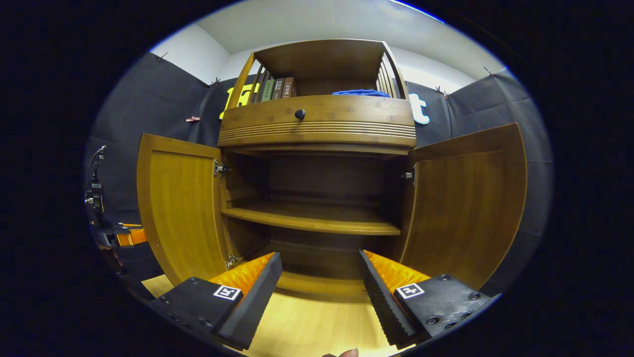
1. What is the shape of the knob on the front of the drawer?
The knob is round.
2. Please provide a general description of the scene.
A brown wooden cabinet stands with both of its lower doors open, revealing empty shelves inside. Its open upper compartment holds several upright book-like items and a blue item, and a drawer with a dark knob lies beneath. Two dark gripper jaws with orange inner parts extend into the foreground, and dark sheeting covers the walls behind.
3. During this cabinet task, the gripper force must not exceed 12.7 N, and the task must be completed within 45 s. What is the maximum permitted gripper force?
12.7 N
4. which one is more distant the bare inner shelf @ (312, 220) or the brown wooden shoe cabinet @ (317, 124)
bare inner shelf
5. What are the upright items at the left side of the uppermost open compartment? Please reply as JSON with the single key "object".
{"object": "books"}
